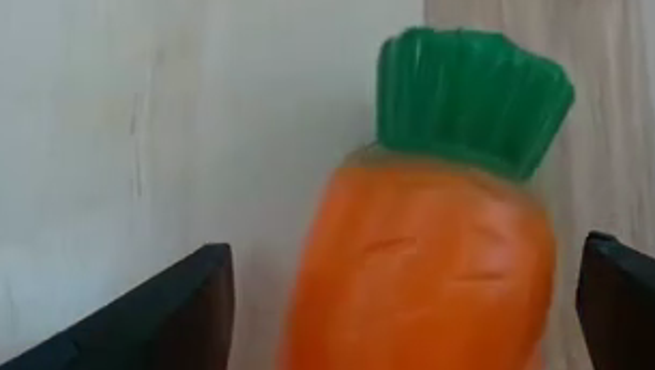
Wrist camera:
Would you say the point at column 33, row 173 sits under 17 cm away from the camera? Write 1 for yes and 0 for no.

1

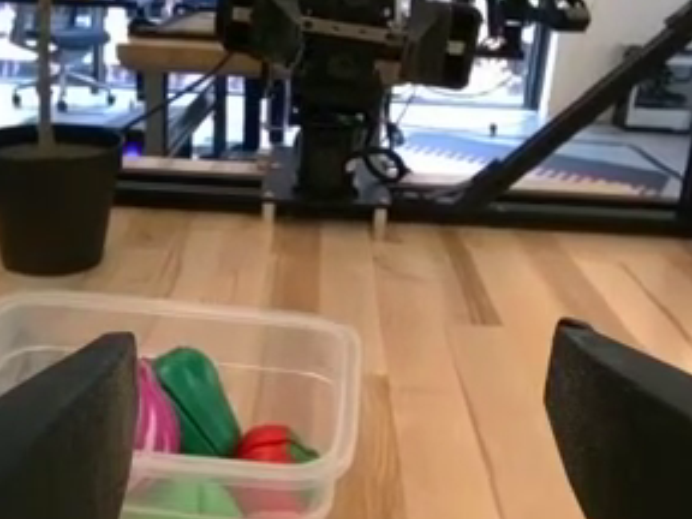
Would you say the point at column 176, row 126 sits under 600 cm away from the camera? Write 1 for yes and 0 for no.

1

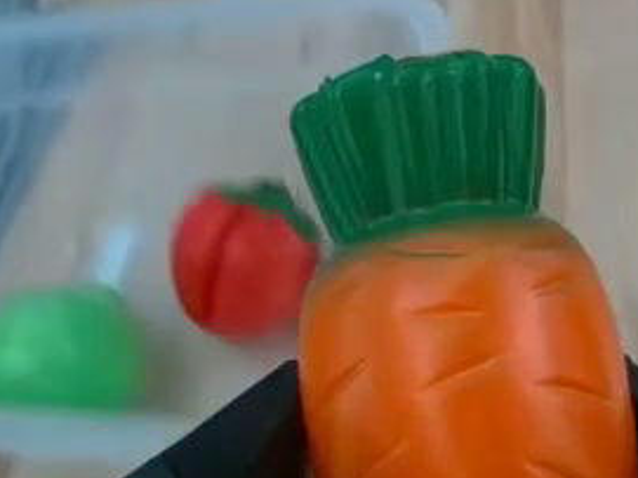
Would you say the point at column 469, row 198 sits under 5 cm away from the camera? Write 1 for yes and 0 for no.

0

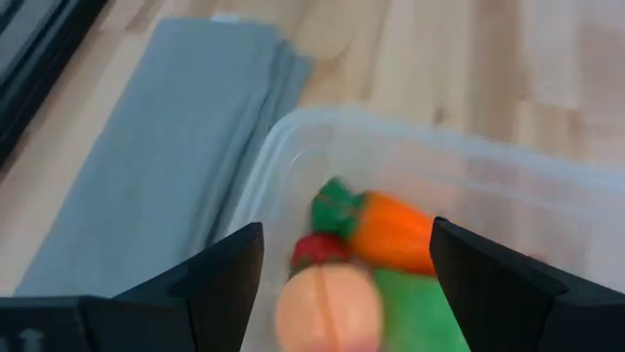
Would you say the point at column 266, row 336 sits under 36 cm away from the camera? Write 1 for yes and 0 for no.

1

